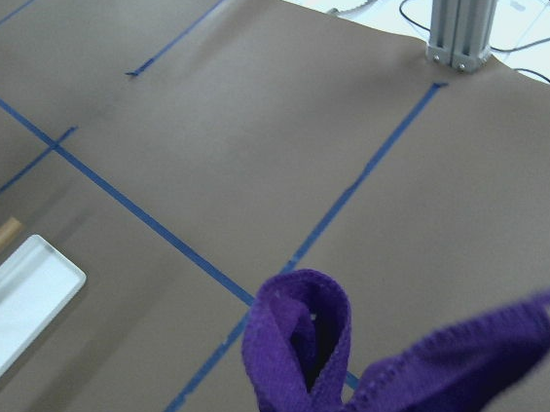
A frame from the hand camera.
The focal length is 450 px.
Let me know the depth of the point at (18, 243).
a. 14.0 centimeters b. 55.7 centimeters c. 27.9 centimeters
b
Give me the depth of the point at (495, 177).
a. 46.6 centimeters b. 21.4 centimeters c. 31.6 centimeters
a
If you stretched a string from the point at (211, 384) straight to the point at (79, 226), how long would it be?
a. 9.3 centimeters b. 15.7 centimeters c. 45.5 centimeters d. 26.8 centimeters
d
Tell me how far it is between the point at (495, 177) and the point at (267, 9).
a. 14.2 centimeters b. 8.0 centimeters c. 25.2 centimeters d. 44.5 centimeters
d
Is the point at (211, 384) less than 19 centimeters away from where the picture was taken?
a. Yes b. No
b
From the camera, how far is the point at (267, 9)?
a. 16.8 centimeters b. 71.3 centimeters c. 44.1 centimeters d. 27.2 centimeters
b
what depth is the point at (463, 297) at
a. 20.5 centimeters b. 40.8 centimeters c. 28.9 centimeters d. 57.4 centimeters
b
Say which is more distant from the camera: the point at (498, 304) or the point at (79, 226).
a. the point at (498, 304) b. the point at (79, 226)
b
